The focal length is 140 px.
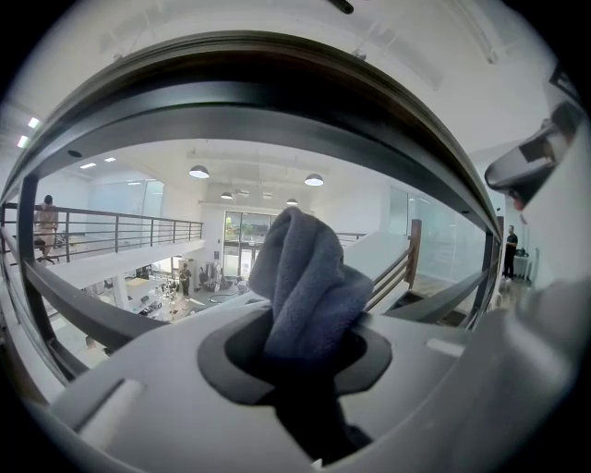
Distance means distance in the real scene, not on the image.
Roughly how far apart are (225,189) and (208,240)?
240.3 cm

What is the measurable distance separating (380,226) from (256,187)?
5133 millimetres

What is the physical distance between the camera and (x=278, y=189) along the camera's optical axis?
6.059 meters

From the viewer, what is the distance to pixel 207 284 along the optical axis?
5633 millimetres

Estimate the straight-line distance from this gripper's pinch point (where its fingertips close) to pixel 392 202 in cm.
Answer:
373.8

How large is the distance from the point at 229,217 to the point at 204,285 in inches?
131.90

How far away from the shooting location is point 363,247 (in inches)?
61.14

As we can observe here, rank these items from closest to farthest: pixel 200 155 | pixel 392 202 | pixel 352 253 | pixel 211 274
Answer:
pixel 352 253 → pixel 392 202 → pixel 200 155 → pixel 211 274

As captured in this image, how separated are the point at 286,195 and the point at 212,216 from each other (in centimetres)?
346.9

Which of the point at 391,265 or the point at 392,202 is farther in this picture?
the point at 392,202

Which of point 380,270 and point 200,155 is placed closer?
point 380,270

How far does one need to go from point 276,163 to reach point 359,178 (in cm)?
246.1

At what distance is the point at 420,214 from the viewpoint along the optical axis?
291.4 cm

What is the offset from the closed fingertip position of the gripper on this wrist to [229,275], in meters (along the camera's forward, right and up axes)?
(6.066, -3.117, -1.795)

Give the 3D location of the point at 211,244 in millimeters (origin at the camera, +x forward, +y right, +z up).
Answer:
(5750, -3778, -330)

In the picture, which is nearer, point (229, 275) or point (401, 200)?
point (401, 200)

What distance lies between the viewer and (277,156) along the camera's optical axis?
3840mm

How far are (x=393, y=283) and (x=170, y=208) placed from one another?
5.682 meters

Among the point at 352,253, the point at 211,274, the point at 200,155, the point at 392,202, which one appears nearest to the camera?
the point at 352,253

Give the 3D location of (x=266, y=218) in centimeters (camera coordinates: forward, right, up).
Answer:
(646.2, -133.6, 87.7)

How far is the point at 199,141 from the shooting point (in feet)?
9.580

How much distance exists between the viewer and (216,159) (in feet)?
11.762

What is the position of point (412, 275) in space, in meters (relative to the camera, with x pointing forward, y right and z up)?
(1.710, 1.782, -0.588)

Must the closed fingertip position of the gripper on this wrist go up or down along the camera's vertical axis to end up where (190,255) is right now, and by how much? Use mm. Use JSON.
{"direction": "down", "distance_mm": 786}

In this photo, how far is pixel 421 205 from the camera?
2.892m

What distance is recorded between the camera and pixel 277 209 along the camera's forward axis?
613.9cm

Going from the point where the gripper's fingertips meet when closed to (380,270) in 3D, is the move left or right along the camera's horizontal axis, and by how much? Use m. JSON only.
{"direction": "right", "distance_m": 1.122}
